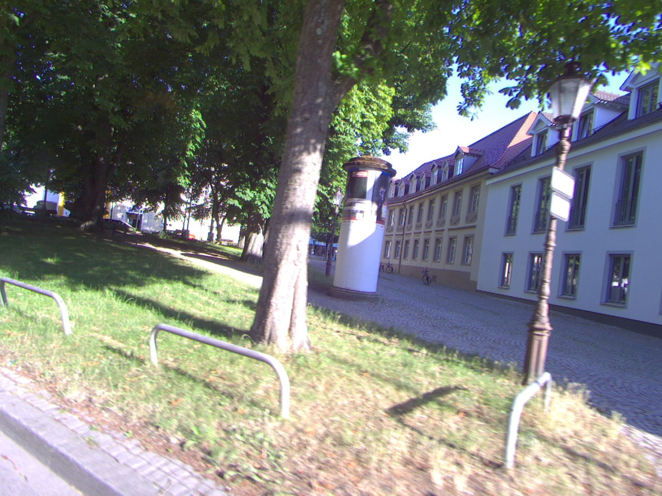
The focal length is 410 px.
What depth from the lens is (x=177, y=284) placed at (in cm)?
943

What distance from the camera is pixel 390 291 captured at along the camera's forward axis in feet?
58.2

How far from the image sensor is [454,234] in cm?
2997

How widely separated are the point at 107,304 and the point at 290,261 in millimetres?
3702

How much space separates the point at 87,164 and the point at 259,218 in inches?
403

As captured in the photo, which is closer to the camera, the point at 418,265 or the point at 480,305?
the point at 480,305

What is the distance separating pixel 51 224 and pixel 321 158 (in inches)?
938

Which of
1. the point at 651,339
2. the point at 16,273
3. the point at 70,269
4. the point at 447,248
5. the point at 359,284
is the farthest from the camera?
the point at 447,248

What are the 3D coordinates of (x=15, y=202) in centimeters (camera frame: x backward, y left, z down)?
(-1471, 1115, -154)

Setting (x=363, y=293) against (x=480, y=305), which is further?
(x=480, y=305)

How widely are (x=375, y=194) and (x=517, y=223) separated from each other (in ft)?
43.4

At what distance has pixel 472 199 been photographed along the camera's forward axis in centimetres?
2820

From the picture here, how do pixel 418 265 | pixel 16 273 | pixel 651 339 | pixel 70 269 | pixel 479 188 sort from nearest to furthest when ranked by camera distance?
pixel 16 273 < pixel 70 269 < pixel 651 339 < pixel 479 188 < pixel 418 265

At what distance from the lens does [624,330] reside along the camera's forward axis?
1422 centimetres

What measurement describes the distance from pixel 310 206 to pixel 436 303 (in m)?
12.0

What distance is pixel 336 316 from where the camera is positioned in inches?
320

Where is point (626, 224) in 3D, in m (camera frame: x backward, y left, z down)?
(-15.15, -11.09, -0.86)

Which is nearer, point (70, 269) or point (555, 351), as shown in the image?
point (555, 351)

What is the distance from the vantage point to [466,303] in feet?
58.0

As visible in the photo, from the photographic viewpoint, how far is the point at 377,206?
12160 mm

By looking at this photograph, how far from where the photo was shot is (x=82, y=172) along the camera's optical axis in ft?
69.3

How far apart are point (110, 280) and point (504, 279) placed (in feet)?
67.0

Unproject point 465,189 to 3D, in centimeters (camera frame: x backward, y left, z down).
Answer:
(-2910, -964, -405)
